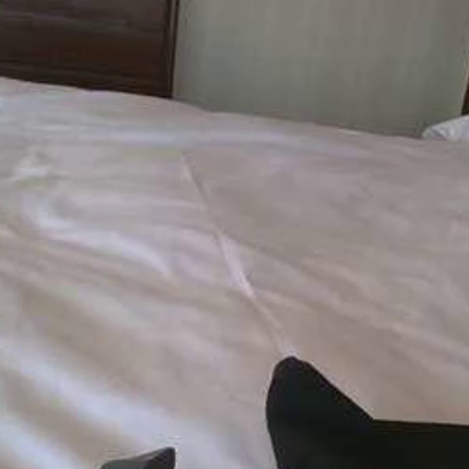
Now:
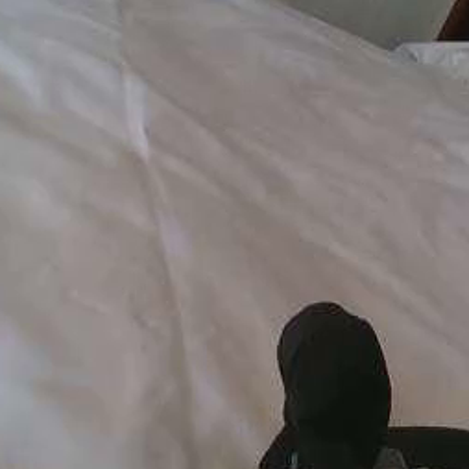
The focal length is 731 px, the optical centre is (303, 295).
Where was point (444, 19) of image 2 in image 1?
[464, 89]
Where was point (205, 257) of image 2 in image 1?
[310, 356]
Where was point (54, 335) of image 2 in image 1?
[234, 423]
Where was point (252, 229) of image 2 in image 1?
[336, 329]
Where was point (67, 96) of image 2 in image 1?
[186, 266]
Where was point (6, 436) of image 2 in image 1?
out of view
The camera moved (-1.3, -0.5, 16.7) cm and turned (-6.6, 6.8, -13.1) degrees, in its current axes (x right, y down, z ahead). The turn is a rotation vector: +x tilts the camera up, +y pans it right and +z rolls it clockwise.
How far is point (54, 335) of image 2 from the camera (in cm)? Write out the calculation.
Match in image 1: (234, 423)
Lens distortion: small
Without the rotation = (234, 423) rotated by (6.6, -6.8, 13.1) degrees = (129, 311)
Disparity in x = 129 - 54 = 75 px
Pixels from centre = 129 - 303 = -174 px
Depth = (focal length * move right - pixels from centre * move ahead) / disparity = (731 * (-1.3) - (-174) * 16.7) / 75 = (-950.3 - (-2905.8)) / 75 = 1955.5 / 75 = 26.1 cm
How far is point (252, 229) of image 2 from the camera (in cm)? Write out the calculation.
Match in image 1: (336, 329)
Lens distortion: small
Without the rotation = (336, 329) rotated by (6.6, -6.8, 13.1) degrees = (251, 242)
Disparity in y = 242 - 229 = 13 px
Pixels from centre = 242 - 295 = -53 px
Depth = (focal length * move down - pixels from centre * move ahead) / disparity = (731 * (-0.5) - (-53) * 16.7) / 13 = (-365.5 - (-885.1)) / 13 = 519.6 / 13 = 40.0 cm
